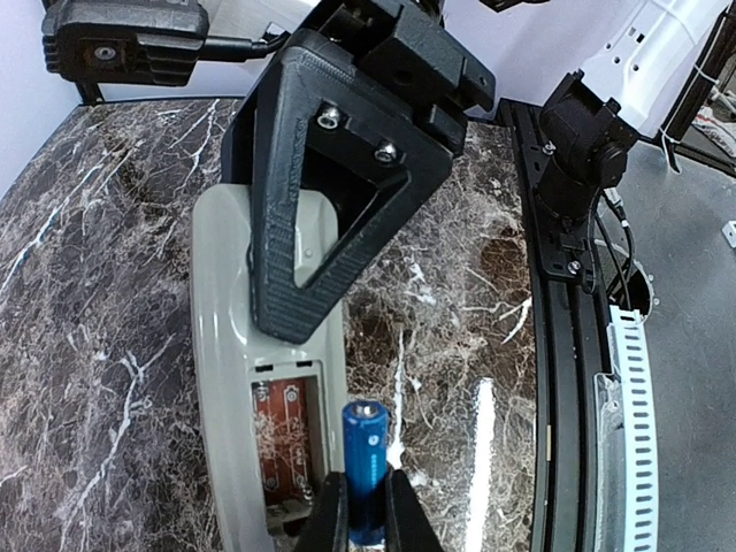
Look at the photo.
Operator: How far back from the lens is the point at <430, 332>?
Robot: 32.2cm
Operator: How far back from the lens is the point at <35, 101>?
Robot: 46.0cm
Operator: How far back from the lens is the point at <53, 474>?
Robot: 23.8cm
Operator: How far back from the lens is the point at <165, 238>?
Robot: 37.0cm
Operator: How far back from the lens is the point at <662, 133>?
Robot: 46.8cm
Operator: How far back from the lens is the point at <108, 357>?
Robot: 30.0cm
